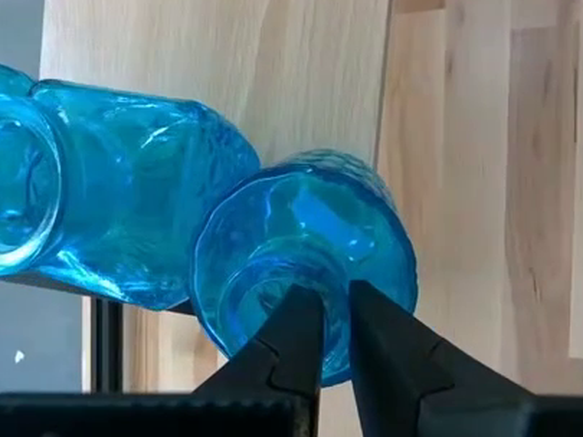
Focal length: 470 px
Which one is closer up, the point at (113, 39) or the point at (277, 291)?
point at (277, 291)
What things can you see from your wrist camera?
I can see translucent blue glass-like containers, a light wooden surface, a wood-plank floor and my black gripper fingers.
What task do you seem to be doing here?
I seem to be picking up or placing a blue glass-like vessel with my gripper.
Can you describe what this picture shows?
Seen from above, my black gripper fingers are at a round, see-through blue vessel near the edge of a pale wooden surface, with more blue glassware beside it on the left.
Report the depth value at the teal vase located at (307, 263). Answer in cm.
10.5
